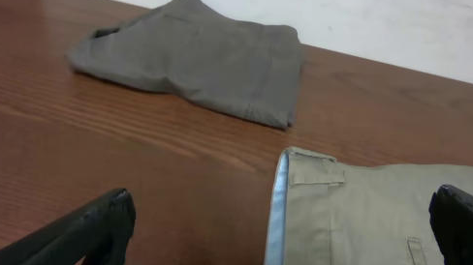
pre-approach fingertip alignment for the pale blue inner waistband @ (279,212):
Left: 0.3cm, down: 14.6cm
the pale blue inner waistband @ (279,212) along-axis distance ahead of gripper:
13.3cm
